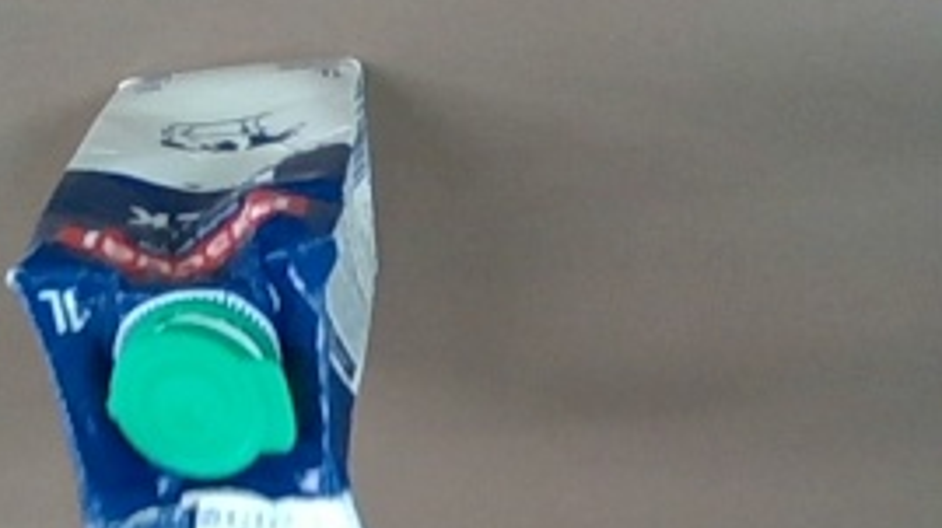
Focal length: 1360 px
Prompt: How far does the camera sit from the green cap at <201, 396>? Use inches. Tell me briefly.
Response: The green cap at <201, 396> sits 9.6 in from the camera.

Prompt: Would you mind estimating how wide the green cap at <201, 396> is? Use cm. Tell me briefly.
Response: The width across the green cap at <201, 396> works out to 3.3 cm.

